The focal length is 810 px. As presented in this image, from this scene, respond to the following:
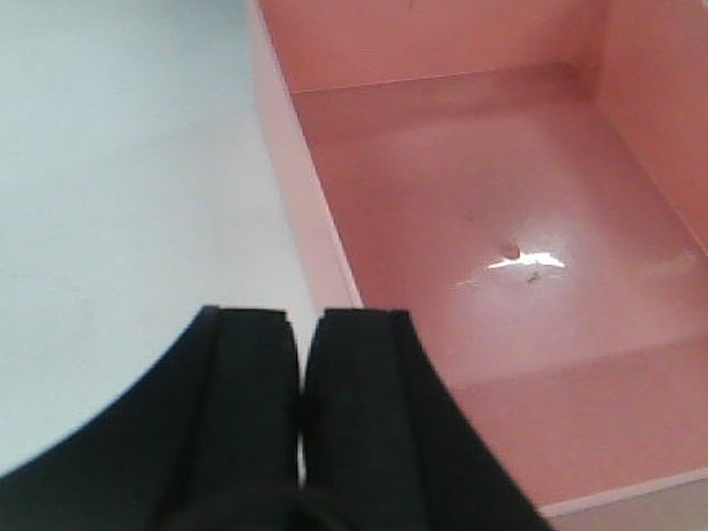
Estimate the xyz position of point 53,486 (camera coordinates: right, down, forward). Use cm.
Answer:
(-2.6, 1.9, 6.9)

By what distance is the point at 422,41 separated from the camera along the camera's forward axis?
18.90 inches

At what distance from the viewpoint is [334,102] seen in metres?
0.48

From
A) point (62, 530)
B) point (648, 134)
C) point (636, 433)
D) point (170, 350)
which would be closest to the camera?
point (62, 530)

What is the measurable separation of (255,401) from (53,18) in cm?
48.2

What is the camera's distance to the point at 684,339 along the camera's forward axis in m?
0.41

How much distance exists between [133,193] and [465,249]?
180 mm

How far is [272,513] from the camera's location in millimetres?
72

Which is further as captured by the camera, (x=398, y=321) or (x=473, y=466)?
(x=398, y=321)

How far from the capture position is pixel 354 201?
0.44 m

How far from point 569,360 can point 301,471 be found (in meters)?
0.33

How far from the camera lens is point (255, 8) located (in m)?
0.40

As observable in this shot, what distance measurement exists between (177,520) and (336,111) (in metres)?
0.42

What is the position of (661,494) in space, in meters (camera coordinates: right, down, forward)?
(0.097, 0.072, 0.277)

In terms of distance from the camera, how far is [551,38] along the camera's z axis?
508mm

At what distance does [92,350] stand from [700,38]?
0.34m

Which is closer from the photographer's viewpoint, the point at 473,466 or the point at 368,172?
the point at 473,466

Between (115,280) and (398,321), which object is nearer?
(398,321)

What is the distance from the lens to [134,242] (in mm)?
411

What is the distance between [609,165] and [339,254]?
9.82 inches

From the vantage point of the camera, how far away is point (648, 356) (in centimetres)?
39.9

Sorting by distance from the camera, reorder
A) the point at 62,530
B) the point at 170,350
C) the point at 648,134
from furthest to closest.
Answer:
the point at 648,134 → the point at 170,350 → the point at 62,530

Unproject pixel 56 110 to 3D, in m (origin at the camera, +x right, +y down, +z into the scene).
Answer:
(-0.174, -0.091, 0.457)
